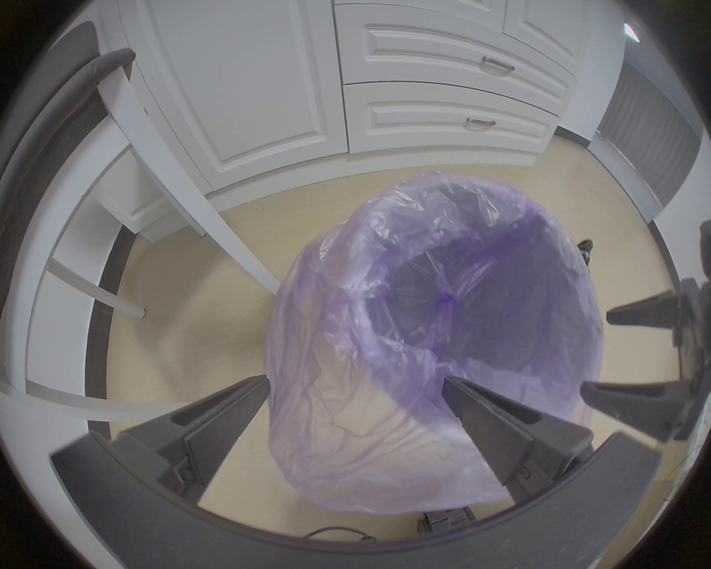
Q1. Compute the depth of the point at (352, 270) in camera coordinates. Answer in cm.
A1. 12.3 cm

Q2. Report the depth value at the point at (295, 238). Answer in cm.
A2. 45.2 cm

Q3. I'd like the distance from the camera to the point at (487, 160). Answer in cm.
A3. 53.0 cm

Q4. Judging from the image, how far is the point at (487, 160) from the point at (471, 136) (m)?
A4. 0.155 m

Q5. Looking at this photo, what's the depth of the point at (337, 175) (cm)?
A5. 52.8 cm

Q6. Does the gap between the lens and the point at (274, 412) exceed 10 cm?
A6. yep

